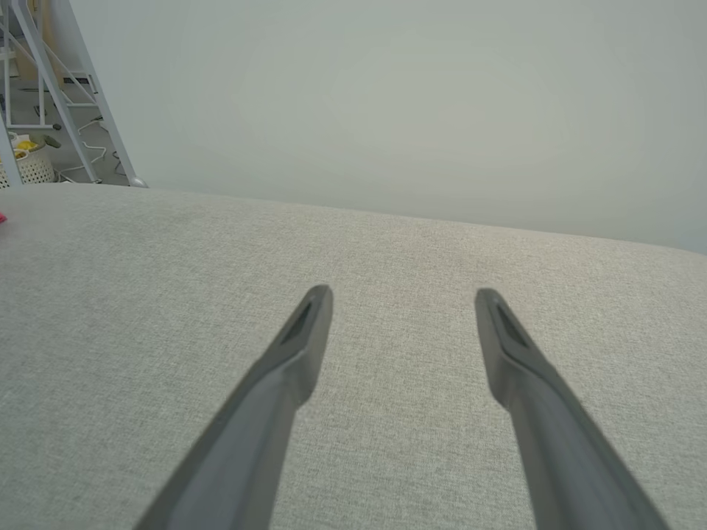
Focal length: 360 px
[request] So how far away from us is the spot at pixel x=199, y=148 in this picture (inches)? Number only.
[reply] 29.1
[request] What distance separates the spot at pixel x=286, y=29 from the spot at pixel x=502, y=373 (inches)? Number only.
[reply] 24.6
[request] Please tell me whether the spot at pixel x=286, y=29 or the spot at pixel x=206, y=131 is farther from the camera.
[reply] spot at pixel x=206, y=131
[request] If you measured straight from the spot at pixel x=199, y=148 to the spot at pixel x=107, y=389 with a ruler, what would you get (inches)? Number only.
[reply] 23.3
[request] the depth at the spot at pixel x=107, y=389 (inches)? Number only.
[reply] 10.0
